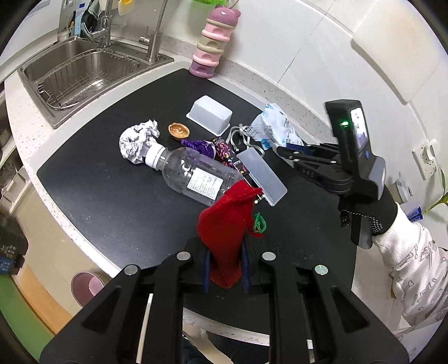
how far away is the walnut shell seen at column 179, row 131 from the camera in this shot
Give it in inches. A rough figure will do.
11 inches
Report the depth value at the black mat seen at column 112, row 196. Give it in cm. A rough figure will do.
20 centimetres
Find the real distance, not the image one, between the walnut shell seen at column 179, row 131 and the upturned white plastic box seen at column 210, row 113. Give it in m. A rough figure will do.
0.06 metres
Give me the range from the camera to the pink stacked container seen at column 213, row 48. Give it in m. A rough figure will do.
0.34 metres
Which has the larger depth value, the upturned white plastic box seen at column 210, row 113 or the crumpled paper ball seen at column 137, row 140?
the upturned white plastic box
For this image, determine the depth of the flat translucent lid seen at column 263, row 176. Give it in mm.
292 millimetres
